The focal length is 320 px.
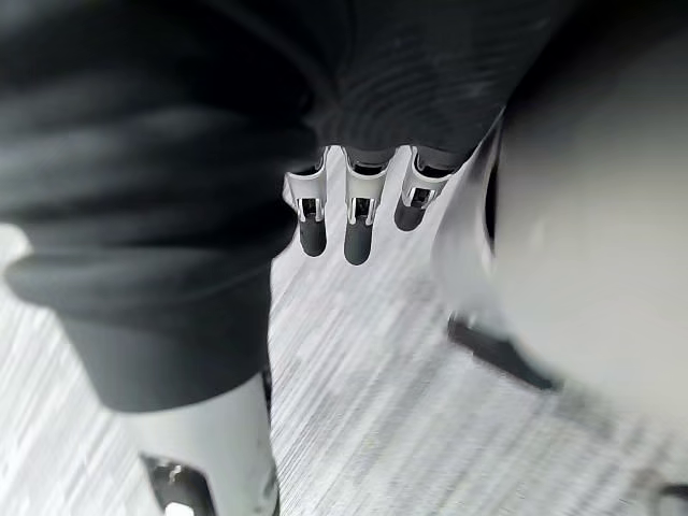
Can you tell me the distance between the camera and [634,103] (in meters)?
0.101

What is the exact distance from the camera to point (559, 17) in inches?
2.10

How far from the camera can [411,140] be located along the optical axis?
8.3cm

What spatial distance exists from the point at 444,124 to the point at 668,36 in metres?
0.085

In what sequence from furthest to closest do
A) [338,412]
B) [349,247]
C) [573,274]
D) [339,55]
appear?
[338,412] → [349,247] → [573,274] → [339,55]

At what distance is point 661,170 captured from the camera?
10.0cm

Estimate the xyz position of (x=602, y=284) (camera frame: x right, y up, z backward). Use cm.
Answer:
(10.4, -0.5, -12.6)

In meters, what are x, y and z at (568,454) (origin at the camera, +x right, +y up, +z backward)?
(0.332, -0.261, -0.462)

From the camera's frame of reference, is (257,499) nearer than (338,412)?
Yes

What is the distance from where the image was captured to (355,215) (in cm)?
15.2

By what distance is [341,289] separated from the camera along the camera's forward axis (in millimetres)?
681

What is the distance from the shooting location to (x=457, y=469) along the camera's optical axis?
0.522m

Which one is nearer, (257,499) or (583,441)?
(257,499)

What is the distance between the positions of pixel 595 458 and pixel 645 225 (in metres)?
0.509

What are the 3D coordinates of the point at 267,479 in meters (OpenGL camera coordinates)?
(-0.015, -0.046, -0.071)

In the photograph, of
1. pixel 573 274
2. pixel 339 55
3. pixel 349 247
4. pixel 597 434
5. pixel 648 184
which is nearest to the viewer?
pixel 339 55

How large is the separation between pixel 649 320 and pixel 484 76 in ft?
0.382

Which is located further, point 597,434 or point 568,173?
point 597,434

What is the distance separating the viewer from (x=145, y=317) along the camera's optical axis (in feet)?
0.171

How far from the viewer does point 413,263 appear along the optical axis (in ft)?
2.026

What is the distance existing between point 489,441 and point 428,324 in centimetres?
20.2

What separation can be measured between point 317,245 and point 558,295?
0.114 meters
